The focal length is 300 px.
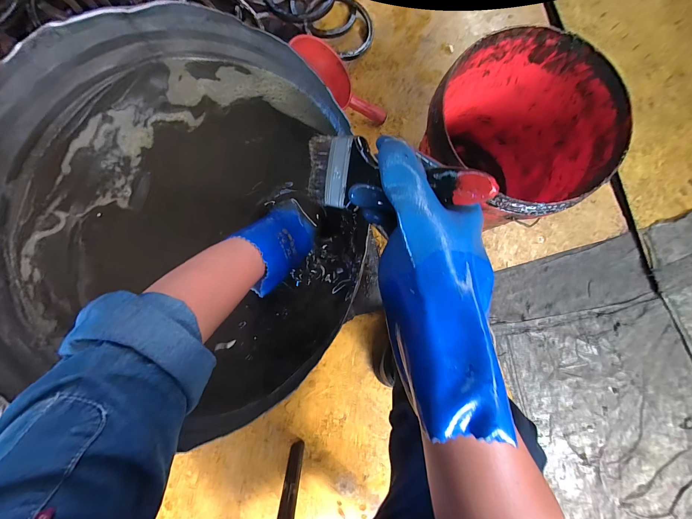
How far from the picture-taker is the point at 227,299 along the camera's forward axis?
308 millimetres

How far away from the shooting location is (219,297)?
296 mm

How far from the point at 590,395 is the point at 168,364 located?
0.916m

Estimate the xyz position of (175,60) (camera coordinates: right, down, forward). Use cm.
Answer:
(-28.5, -33.4, 49.6)

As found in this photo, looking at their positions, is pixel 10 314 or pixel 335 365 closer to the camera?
pixel 10 314

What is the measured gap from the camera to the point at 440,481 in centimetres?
23.5

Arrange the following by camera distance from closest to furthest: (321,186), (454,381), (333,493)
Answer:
(454,381)
(321,186)
(333,493)

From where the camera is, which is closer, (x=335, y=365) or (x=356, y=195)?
(x=356, y=195)

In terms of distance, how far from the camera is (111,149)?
484mm

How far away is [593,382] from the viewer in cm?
72.2

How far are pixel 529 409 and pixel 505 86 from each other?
752 millimetres

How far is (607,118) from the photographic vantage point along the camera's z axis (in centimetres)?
51.8

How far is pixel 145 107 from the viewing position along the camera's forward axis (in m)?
0.483

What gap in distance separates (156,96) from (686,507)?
1.466 metres

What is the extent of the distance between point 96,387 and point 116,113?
0.494 meters

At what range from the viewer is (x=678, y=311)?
0.724 metres

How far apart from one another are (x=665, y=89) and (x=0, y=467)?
1414 millimetres

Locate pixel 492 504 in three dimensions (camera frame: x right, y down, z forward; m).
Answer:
(0.105, 0.176, 0.212)

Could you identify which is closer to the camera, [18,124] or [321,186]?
[321,186]

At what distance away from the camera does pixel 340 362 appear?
0.748 meters

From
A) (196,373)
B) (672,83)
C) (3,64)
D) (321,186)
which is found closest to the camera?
(196,373)

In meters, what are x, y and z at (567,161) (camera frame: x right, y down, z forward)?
(0.444, -0.196, 0.592)

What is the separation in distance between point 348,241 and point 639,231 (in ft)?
2.651
